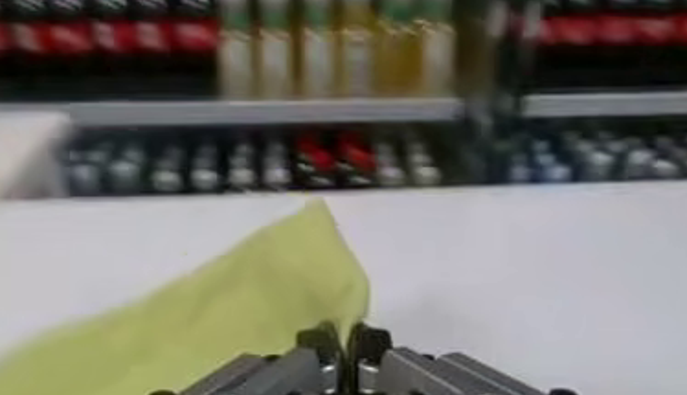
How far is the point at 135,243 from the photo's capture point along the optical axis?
1.740 ft

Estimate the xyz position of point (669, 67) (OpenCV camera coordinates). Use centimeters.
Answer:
(60.9, -24.4, 115.4)

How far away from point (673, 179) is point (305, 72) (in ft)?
2.493

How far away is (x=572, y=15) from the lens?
3.571 feet

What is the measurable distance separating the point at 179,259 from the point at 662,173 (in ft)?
3.459

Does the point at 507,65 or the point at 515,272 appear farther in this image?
the point at 507,65

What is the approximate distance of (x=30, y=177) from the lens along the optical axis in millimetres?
710

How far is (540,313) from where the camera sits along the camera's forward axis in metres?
0.463

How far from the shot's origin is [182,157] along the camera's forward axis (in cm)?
121.3

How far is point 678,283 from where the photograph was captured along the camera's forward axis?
1.644ft

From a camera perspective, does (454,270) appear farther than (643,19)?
No

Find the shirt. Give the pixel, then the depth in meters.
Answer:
(122, 359), 0.376 meters

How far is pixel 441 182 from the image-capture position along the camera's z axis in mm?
1206

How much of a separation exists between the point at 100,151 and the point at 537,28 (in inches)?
32.71

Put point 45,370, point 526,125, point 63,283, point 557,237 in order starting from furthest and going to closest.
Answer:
1. point 526,125
2. point 557,237
3. point 63,283
4. point 45,370

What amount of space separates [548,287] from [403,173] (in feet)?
2.396

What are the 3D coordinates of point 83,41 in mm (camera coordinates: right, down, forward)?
(-441, -264, 992)

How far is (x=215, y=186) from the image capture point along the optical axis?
113.9 cm
